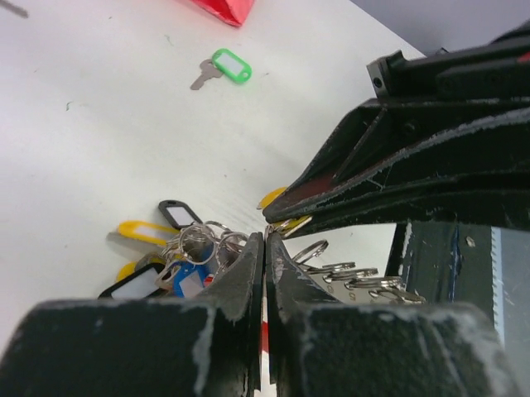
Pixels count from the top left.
Operator: If y coordinates were measured upward from the bottom edge of the photo, which of the yellow tag at <141, 231> or the red tag at <233, 11> would have the smaller y?
[A] the red tag [B] the yellow tag
Robot: B
Operator: Which would survive longer if the image were gradually cropped from the left: the red tag at <233, 11> or the yellow tag at <141, 231>?
[A] the red tag [B] the yellow tag
Robot: A
Operator: Sweeping the red tag at <233, 11> farther from the yellow tag at <141, 231>: fingers go on which side of the red tag at <233, 11>, left or right, in the camera view?
[A] right [B] left
Robot: B
